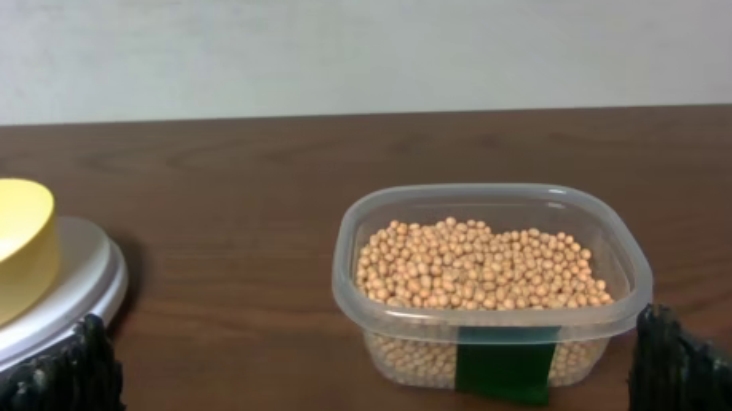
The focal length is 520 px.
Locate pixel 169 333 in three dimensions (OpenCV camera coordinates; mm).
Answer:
(-127, 83, 337)

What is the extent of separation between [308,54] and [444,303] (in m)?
0.398

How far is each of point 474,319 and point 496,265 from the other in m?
0.058

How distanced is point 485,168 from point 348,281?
26.6cm

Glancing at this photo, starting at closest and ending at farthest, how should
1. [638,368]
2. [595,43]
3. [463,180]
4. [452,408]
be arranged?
[638,368], [452,408], [463,180], [595,43]

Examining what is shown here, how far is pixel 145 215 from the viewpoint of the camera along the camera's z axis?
1.504 feet

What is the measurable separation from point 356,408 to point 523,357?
93 millimetres

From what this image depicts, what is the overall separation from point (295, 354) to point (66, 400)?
241 millimetres

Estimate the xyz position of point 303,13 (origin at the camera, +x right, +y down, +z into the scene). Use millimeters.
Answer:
(-67, -208, 553)

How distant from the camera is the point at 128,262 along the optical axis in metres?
0.404

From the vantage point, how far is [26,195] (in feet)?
1.110

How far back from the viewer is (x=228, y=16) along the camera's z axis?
55.8cm

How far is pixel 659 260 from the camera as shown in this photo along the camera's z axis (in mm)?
361

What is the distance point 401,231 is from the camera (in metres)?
0.313

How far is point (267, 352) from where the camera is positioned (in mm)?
318

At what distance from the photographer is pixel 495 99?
23.36 inches

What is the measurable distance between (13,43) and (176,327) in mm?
459

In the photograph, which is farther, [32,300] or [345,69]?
[345,69]

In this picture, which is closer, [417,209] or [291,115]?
[417,209]

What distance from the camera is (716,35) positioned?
0.537 metres

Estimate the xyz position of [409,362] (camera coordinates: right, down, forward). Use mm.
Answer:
(22, 81, 271)

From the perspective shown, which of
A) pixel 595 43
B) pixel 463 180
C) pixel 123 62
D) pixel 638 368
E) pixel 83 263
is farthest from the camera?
pixel 123 62

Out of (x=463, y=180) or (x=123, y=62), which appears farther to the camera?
(x=123, y=62)
